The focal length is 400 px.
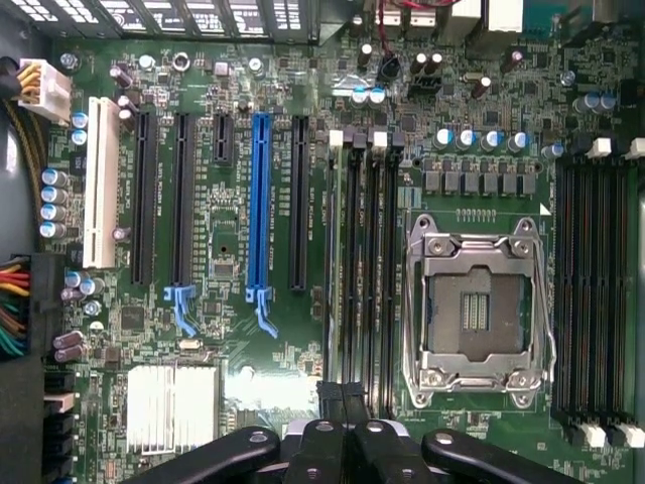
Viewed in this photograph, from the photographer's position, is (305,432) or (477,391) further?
(477,391)

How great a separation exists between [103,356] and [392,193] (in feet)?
0.591

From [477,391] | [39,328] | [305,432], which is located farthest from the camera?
[477,391]

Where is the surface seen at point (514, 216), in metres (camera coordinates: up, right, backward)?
(0.017, 0.107, -0.219)

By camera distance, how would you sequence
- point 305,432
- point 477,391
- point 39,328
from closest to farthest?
point 305,432
point 39,328
point 477,391

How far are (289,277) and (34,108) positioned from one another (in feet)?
0.503

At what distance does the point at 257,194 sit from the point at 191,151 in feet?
0.143

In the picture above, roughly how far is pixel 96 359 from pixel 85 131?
0.402 feet

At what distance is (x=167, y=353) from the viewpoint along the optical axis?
8.43 inches

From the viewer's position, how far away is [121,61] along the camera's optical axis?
21.6 cm

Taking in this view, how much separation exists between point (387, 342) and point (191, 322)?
106 millimetres

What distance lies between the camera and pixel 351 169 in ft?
0.700

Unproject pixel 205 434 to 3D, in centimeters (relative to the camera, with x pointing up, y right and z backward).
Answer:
(-9.7, -6.0, -20.4)

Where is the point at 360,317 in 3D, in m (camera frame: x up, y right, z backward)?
(-0.038, 0.021, -0.215)

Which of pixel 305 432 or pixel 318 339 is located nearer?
pixel 305 432

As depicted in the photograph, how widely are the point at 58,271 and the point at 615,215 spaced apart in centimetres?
30.2

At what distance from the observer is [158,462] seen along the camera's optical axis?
213 mm

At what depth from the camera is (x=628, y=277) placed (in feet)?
0.717

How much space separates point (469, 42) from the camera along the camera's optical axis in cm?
21.3

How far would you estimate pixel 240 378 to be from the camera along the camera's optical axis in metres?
0.215

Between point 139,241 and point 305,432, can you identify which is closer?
point 305,432

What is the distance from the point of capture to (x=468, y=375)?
0.699 feet

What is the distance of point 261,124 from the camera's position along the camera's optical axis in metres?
0.210
